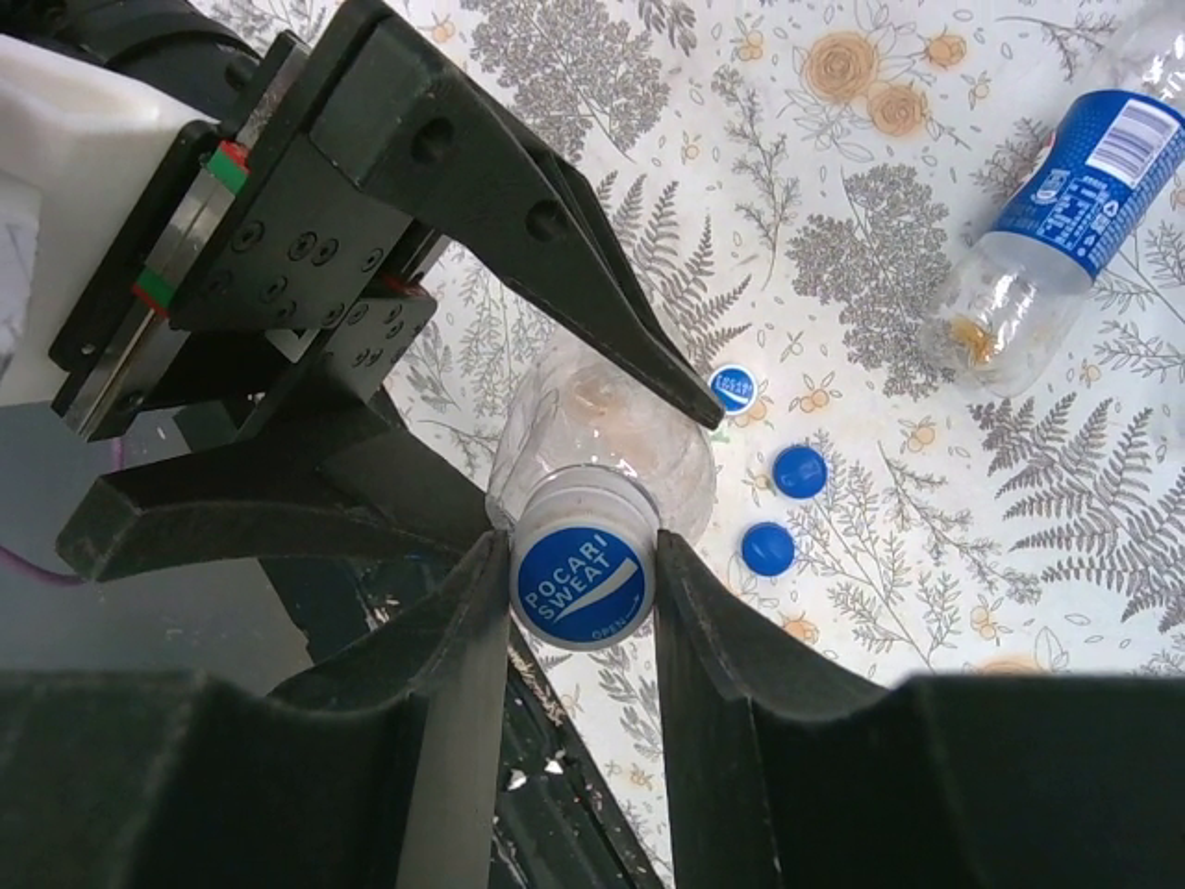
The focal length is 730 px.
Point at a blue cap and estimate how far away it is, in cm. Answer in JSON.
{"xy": [767, 547], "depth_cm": 41.9}
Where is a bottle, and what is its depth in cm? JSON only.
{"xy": [1010, 300], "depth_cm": 37.2}
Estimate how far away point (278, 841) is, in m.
0.03
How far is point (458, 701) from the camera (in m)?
0.07
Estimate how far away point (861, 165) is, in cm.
40.8
